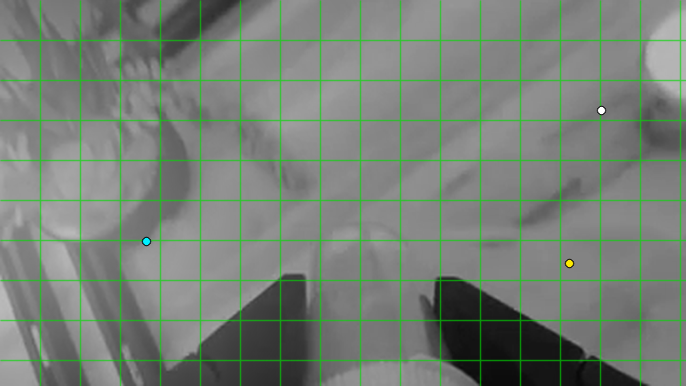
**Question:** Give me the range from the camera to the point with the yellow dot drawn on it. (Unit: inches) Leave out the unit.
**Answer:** 12.6

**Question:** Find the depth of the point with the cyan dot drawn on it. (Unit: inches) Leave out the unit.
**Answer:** 15.9

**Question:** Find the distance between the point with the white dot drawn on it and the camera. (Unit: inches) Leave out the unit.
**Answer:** 13.3

